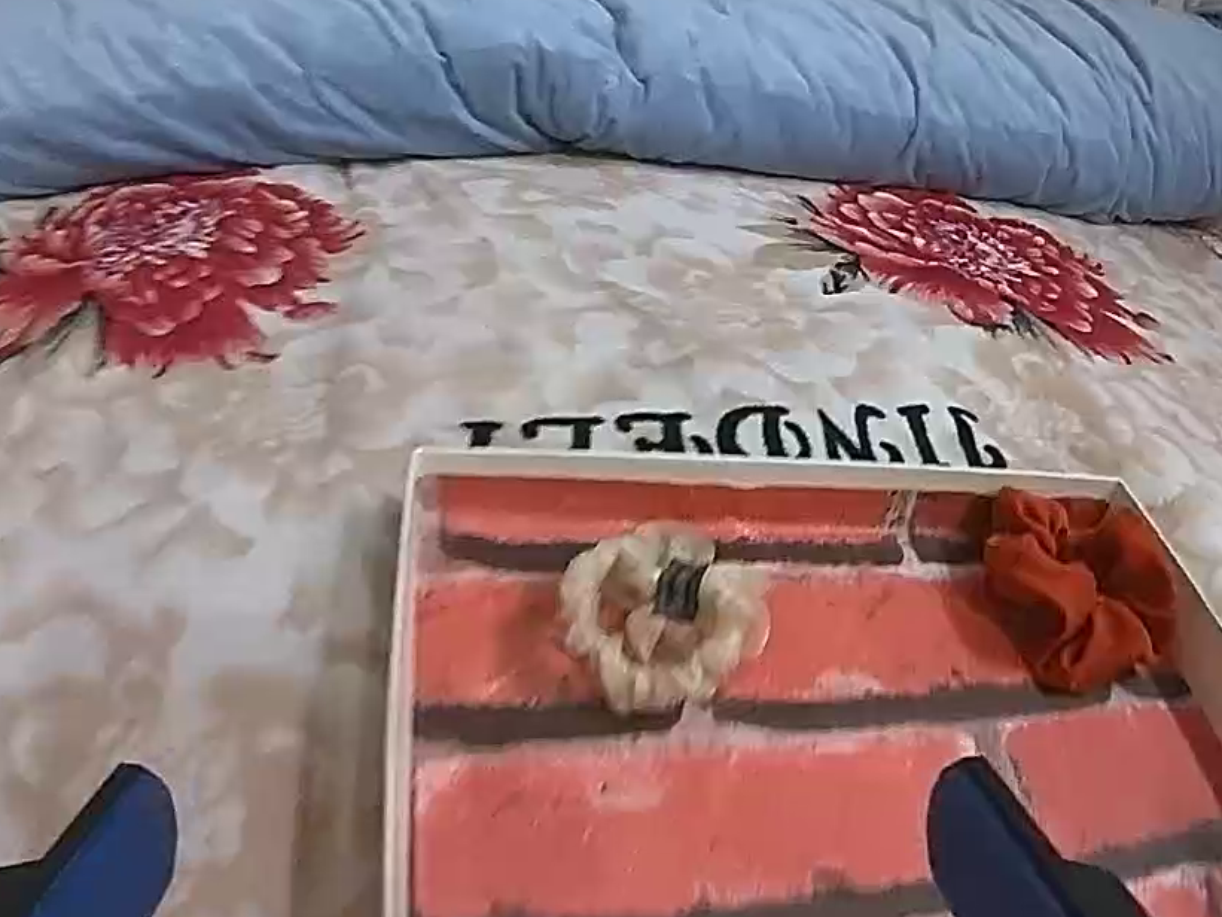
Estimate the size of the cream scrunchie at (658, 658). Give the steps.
Actual size ≈ 6.3 cm
Opposite edges: (609, 541), (717, 685)
Apparent size = √((717 - 609)² + (685 - 541)²) = 180 px
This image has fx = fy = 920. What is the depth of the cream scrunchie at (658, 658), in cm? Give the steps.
Depth = focal length × actual size / apparent size = 920 × 6.3 / 180 = 32.2 cm
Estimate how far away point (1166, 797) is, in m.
0.283
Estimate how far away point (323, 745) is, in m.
0.286
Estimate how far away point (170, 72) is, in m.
0.586
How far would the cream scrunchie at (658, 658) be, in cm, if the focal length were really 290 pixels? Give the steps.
Depth = focal length × actual size / apparent size = 290 × 6.3 / 180 = 10.2 cm
